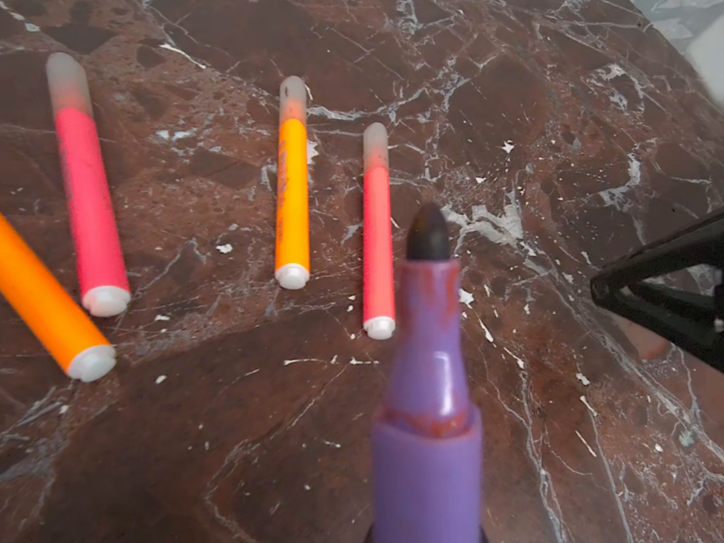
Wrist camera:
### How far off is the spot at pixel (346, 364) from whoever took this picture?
7.8 inches.

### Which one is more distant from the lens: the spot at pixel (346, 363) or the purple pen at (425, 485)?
The spot at pixel (346, 363).

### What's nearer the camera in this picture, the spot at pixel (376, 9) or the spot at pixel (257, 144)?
The spot at pixel (257, 144).

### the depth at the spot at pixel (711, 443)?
8.6 inches.

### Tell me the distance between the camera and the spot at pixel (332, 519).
6.4 inches.

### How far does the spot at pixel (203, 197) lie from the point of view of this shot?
9.1 inches.

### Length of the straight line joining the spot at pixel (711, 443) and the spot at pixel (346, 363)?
8.9 inches.

